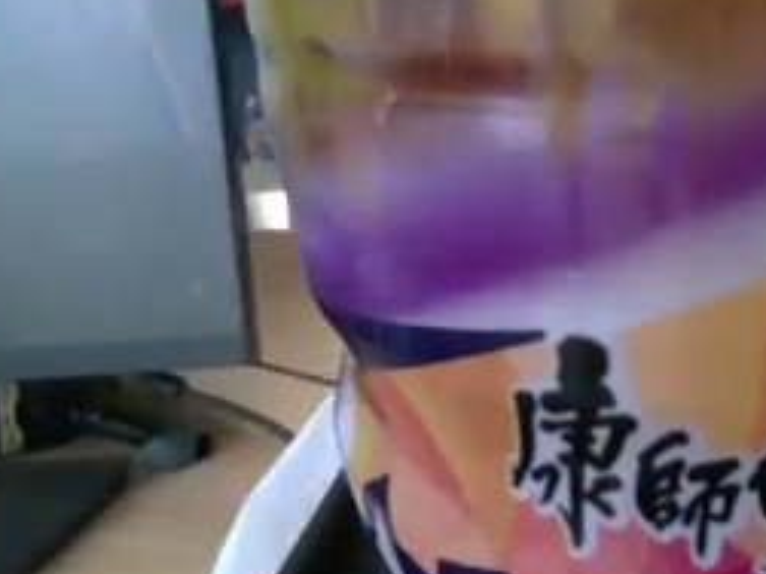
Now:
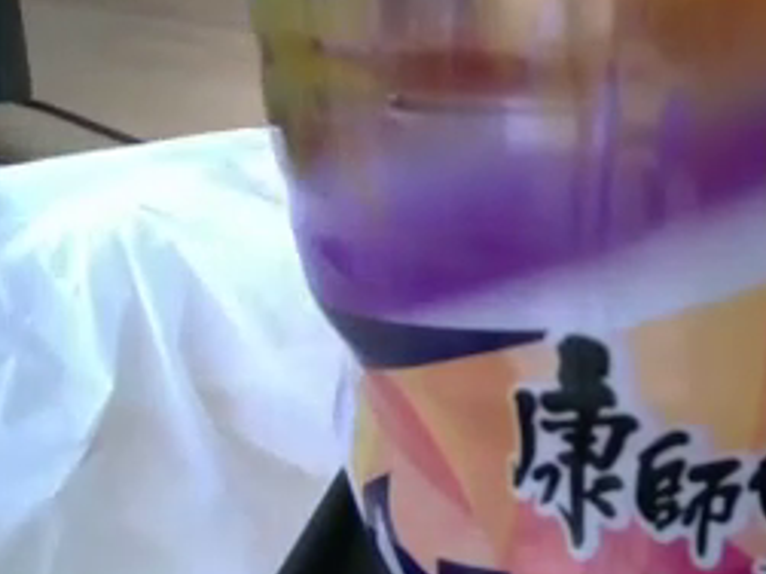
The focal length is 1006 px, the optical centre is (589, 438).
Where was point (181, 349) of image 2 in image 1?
hidden
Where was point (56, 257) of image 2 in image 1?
hidden
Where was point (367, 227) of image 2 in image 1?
on the gripper
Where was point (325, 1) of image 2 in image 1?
on the gripper
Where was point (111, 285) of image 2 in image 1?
hidden
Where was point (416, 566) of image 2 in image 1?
on the gripper
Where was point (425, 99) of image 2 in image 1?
on the gripper
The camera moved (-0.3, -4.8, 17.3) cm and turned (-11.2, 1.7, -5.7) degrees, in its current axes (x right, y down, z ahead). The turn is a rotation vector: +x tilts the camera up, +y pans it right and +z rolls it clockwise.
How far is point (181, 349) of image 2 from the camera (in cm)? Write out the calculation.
In image 1: hidden, so can't triangulate
Depth by eye ≈ 14.7 cm
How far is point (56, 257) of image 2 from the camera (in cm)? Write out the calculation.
In image 1: hidden, so can't triangulate
Depth by eye ≈ 13.4 cm
